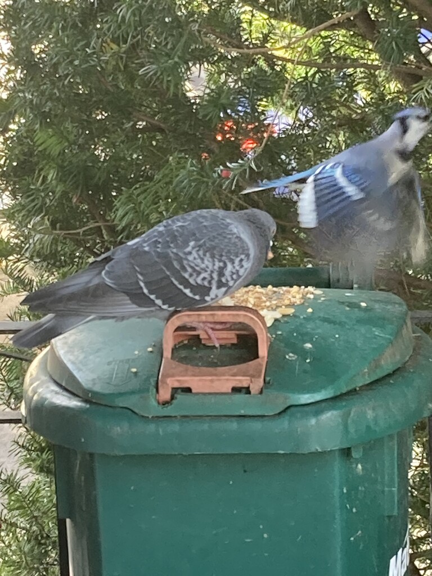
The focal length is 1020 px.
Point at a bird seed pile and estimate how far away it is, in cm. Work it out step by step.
Location: (269, 299)
Opposite edges: (216, 303), (321, 292)
Size in the image = √((321 - 216)² + (303 - 292)²) = 106 px
Real size ≈ 13.0 cm
Distance from the camera = focal length × real size / size in the image = 1020 × 13.0 / 106 = 125.1 cm
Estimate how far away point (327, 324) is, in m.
1.149
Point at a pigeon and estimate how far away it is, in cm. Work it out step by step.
Location: (157, 273)
Opposite edges: (12, 340), (274, 229)
Size in the image = √((274 - 12)² + (340 - 229)²) = 285 px
Real size ≈ 30.4 cm
Distance from the camera = focal length × real size / size in the image = 1020 × 30.4 / 285 = 108.8 cm
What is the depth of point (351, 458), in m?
1.026
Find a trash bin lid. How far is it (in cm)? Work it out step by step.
Location: (292, 367)
Opposite edges: (50, 376), (410, 341)
Size in the image = √((410 - 50)² + (376 - 341)²) = 362 px
Real size ≈ 38.4 cm
Distance from the camera = focal length × real size / size in the image = 1020 × 38.4 / 362 = 108.2 cm
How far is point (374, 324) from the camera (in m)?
1.138
